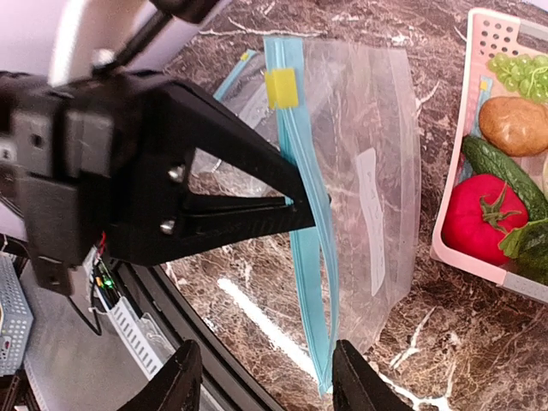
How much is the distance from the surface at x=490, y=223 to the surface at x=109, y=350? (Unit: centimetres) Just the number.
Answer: 50
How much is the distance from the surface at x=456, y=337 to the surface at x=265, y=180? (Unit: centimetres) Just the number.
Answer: 25
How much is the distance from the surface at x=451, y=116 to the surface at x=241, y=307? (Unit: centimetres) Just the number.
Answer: 33
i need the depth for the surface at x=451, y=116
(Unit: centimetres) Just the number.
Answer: 28
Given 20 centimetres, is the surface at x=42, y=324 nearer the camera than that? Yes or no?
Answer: No
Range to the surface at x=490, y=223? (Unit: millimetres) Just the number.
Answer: 181
